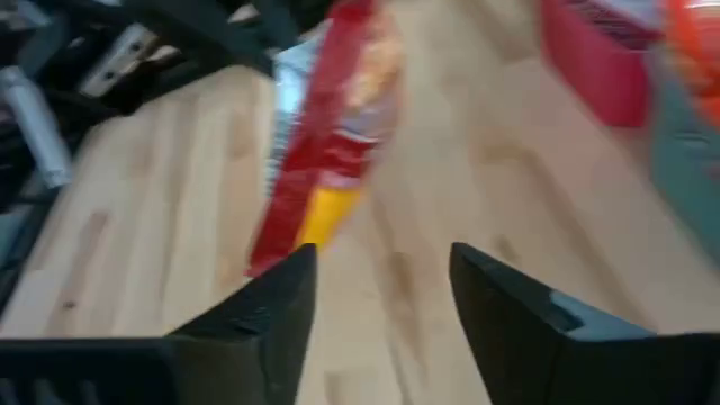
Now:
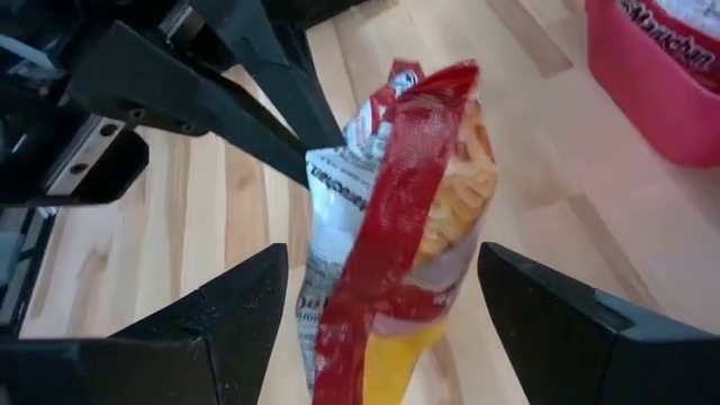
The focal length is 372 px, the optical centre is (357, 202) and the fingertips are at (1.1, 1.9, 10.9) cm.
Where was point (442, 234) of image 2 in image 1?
[366, 91]
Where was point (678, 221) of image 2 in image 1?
[608, 168]
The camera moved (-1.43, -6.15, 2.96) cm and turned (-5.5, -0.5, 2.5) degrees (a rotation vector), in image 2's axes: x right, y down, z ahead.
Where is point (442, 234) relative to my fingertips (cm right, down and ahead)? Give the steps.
Match in image 1: (366, 91)
Lens distortion: small
Without the rotation = (366, 91) rotated by (5.5, 0.5, -2.5) degrees = (364, 50)
Parallax in y = 50 - 234 = -184 px
Pixels from centre = 50 - 202 = -152 px
Depth = (focal length * move down - pixels from centre * move ahead) / parallax = (372 * (-6.15) - (-152) * 2.96) / (-184) = (-2287.8 - (-449.92)) / (-184) = -1837.88 / (-184) = 10.0 cm
Right of the camera = (x - centre x) * depth / focal length = (442 - 357) * 10.0 / 372 = 2.3 cm
Down from the camera = (y - centre y) * depth / focal length = (234 - 202) * 10.0 / 372 = 0.9 cm
From the fingertips = (right, down, depth) - fingertips = (2.3, 0.9, 10.0) - (1.1, 1.9, 10.9) = (1.2, -1.0, -0.9) cm
Is that point where the fingertips would close? maybe
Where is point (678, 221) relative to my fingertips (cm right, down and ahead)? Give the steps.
Match in image 1: (608, 168)
Lens distortion: small
Without the rotation = (608, 168) rotated by (5.5, 0.5, -2.5) degrees = (614, 120)
Parallax in y = 120 - 221 = -101 px
Pixels from centre = 120 - 202 = -82 px
Depth = (focal length * move down - pixels from centre * move ahead) / parallax = (372 * (-6.15) - (-82) * 2.96) / (-101) = (-2287.8 - (-242.72)) / (-101) = -2045.08 / (-101) = 20.2 cm
Right of the camera ≈ 17.7 cm
Down from the camera ≈ 1.0 cm
From the fingertips = (right, down, depth) - fingertips = (17.7, 1.0, 20.2) - (1.1, 1.9, 10.9) = (16.6, -0.9, 9.3) cm
Is that point where the fingertips would close? no
